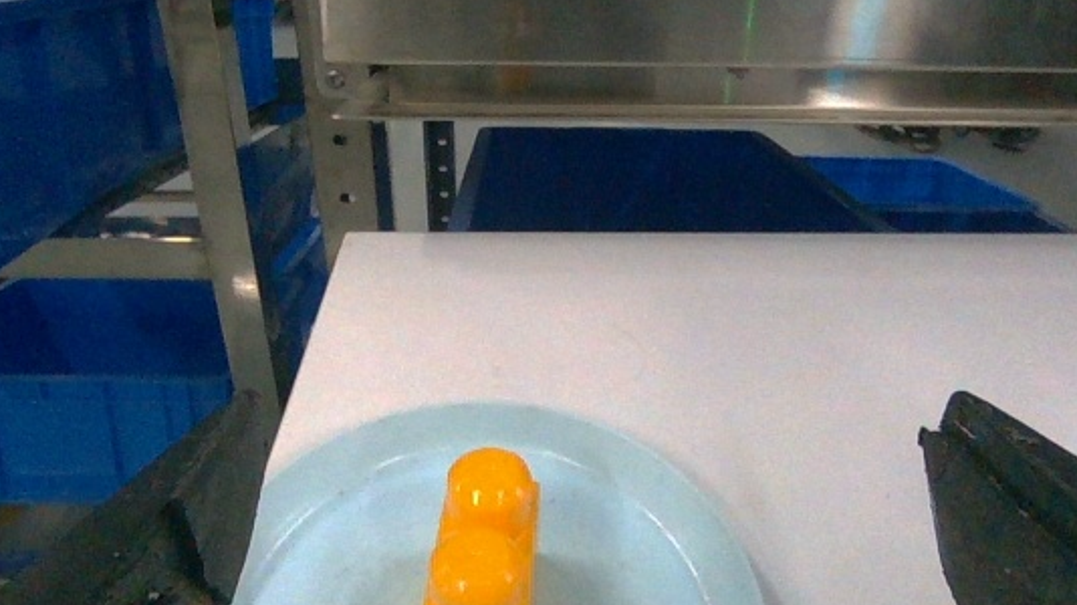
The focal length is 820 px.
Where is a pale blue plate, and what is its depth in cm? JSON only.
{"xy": [666, 559], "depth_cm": 28.5}
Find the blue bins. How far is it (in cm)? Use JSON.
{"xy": [1, 113], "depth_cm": 52.1}
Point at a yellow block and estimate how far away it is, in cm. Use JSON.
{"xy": [481, 585], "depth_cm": 21.8}
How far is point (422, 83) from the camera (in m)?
0.467
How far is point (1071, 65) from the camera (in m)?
0.439
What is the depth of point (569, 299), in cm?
43.3
